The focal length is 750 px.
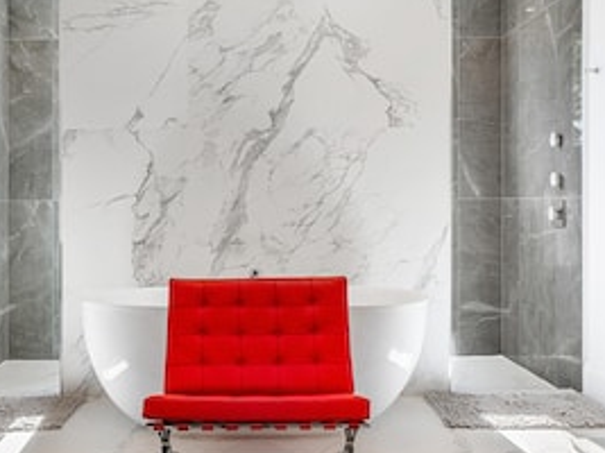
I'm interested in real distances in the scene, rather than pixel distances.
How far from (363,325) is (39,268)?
9.39 feet

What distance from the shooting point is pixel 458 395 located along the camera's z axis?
171 inches

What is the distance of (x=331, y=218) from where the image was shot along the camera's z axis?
4331mm

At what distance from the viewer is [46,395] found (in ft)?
13.9

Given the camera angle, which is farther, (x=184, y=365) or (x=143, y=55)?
(x=143, y=55)

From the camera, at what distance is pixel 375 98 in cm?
434

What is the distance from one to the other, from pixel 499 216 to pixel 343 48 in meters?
1.93

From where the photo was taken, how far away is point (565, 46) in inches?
181

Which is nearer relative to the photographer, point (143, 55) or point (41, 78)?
point (143, 55)

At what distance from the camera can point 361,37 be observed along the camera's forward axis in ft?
14.2

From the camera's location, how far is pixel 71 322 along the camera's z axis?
14.0ft

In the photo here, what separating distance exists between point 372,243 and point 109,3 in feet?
6.76

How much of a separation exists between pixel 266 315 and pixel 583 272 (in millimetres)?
2308

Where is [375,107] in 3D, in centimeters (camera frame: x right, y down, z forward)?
(41, -69, 434)

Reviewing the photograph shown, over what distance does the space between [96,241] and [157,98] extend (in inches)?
35.4

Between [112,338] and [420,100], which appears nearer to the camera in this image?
[112,338]

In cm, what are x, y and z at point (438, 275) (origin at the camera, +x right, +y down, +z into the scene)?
(78, 28, 440)

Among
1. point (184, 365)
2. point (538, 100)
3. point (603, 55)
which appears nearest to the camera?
point (184, 365)

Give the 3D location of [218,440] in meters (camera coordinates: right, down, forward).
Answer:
(-0.36, 0.89, 3.13)

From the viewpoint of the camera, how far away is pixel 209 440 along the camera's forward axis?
10.3ft

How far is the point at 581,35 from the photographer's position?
14.5 feet

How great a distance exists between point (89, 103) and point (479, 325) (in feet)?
10.4

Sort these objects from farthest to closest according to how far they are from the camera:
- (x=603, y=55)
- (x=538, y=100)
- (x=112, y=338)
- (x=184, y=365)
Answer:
(x=538, y=100) → (x=603, y=55) → (x=112, y=338) → (x=184, y=365)
